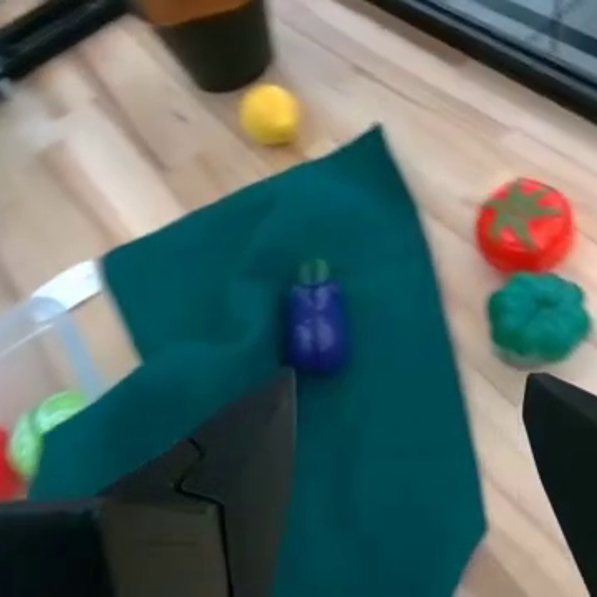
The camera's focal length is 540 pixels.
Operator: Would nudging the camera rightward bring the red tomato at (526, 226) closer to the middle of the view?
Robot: Yes
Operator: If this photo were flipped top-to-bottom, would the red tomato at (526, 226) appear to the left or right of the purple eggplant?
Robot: Right
